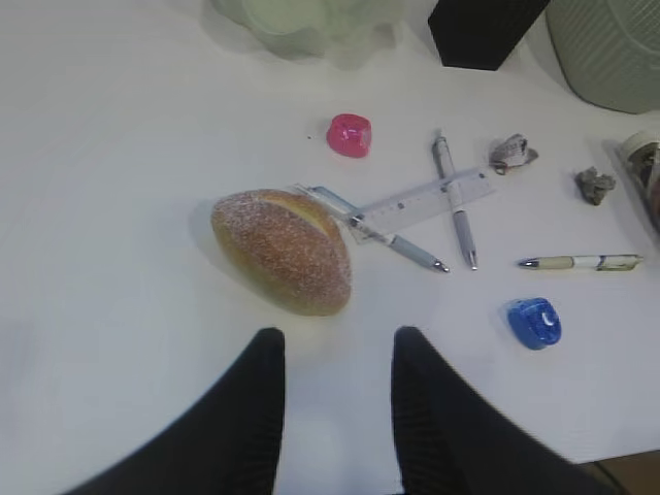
how far to the blue-grey pen at pixel 440,149 from the fingertips
[cm] About 39.8 cm
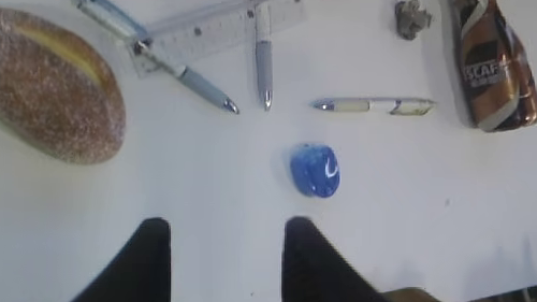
how far to the blue-grey pen at pixel 97,8 from the fingertips
[cm] About 26.8 cm
